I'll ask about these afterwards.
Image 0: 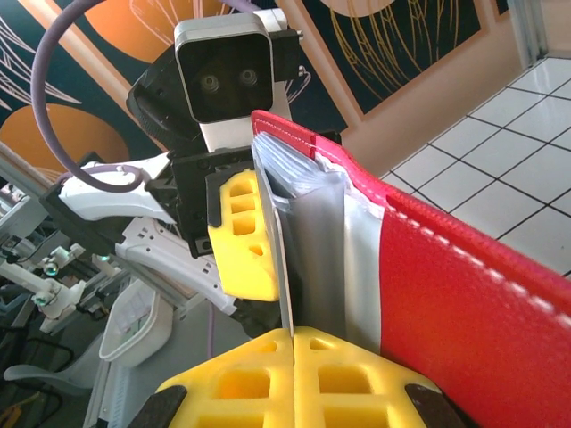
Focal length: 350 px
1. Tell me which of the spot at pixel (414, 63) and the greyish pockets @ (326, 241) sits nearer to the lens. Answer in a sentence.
The greyish pockets @ (326, 241) are closer.
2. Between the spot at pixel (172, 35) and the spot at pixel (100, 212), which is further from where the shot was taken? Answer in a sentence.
The spot at pixel (172, 35) is further.
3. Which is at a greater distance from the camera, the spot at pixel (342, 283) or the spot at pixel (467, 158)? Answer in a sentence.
The spot at pixel (467, 158) is more distant.
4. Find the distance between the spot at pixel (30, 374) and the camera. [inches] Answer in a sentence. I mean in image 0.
The spot at pixel (30, 374) sits about 47.7 inches away.
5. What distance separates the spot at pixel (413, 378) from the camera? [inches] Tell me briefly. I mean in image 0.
Approximately 2.5 inches.
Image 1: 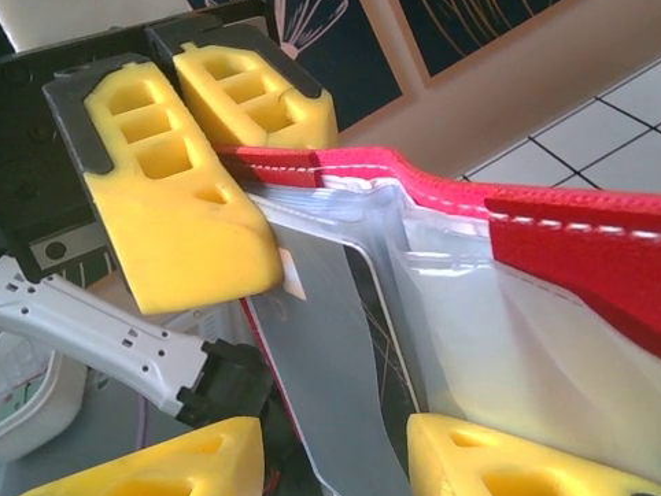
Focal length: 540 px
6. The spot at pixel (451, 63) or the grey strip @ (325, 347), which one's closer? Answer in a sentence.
I'd say the grey strip @ (325, 347).
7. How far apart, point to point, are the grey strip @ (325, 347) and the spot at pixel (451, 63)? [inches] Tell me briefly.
Approximately 27.1 inches.
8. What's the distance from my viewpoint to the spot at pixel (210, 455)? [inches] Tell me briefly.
Depth: 2.9 inches.
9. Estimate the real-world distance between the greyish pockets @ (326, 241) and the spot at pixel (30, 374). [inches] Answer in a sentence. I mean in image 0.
It's about 60.5 inches.
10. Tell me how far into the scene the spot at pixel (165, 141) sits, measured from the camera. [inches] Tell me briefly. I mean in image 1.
Around 4.4 inches.
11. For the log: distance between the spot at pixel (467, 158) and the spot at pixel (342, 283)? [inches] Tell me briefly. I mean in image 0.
approx 27.1 inches
